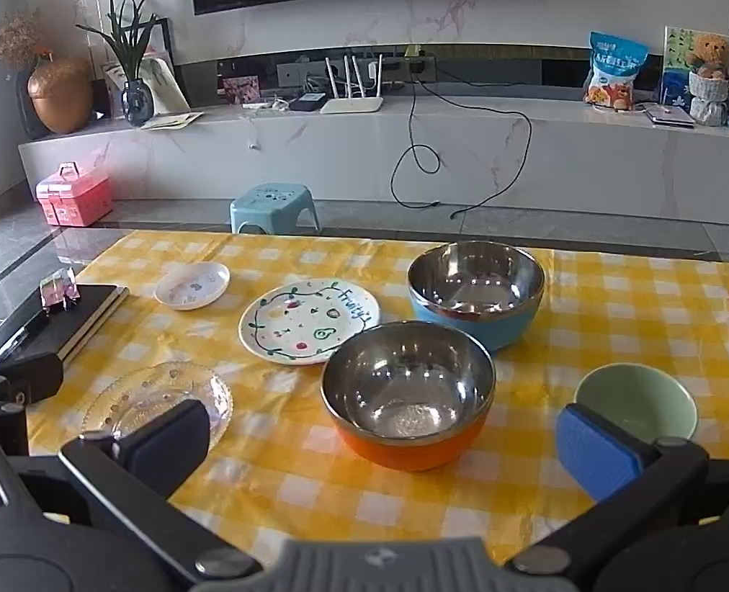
camera-to-spot at x=633, y=37 distance: 1.45 m
measured depth of the spot at x=696, y=50: 1.37 m
z offset the spot at x=506, y=109 from the spot at x=561, y=518: 1.21 m
distance from camera to the spot at x=565, y=474: 0.37 m
